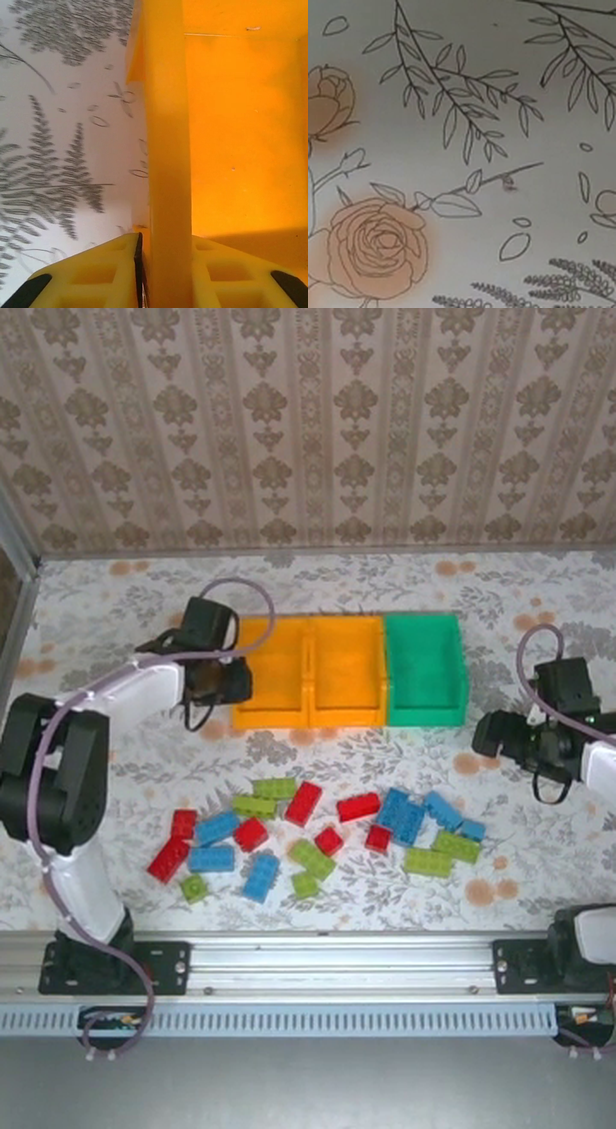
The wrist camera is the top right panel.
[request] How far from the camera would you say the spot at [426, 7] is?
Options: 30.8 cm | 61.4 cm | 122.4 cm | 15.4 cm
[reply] 15.4 cm
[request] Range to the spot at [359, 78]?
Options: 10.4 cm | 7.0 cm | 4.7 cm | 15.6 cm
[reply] 15.6 cm
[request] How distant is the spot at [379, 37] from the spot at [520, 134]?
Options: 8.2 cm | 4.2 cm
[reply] 4.2 cm
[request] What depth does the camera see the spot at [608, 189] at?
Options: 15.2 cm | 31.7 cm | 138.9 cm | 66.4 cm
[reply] 15.2 cm
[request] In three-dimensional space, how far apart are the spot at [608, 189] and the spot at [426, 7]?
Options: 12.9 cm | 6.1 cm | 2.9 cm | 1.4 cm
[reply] 6.1 cm
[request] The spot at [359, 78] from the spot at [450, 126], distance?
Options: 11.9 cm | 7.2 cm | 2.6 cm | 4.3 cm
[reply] 2.6 cm
